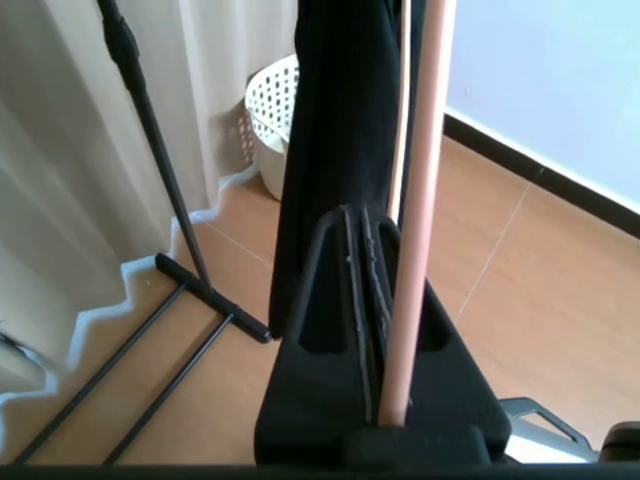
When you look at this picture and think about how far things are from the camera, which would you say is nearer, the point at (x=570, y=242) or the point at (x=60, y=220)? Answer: the point at (x=60, y=220)
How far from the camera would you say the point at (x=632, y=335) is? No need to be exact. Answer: 47 inches
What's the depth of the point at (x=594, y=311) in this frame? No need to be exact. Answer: 48 inches
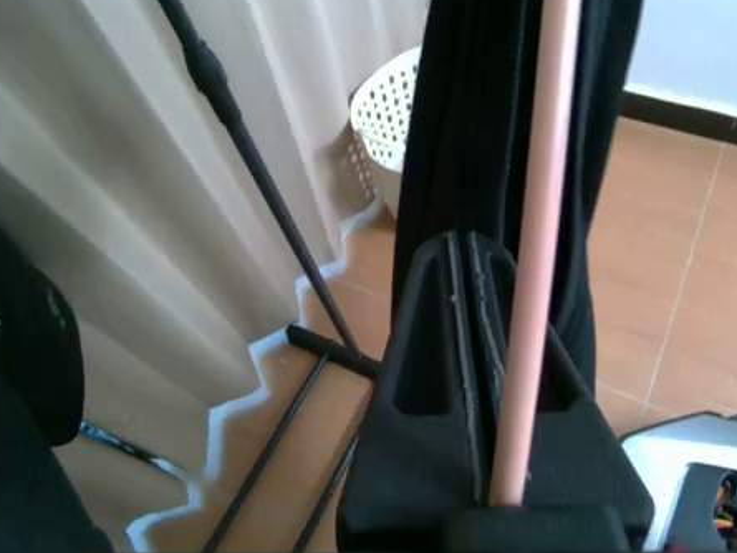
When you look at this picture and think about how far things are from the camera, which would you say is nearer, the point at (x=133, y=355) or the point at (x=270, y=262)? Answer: the point at (x=133, y=355)
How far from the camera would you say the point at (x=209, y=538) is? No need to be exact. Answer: 43 inches
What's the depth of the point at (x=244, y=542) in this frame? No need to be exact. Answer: 43 inches
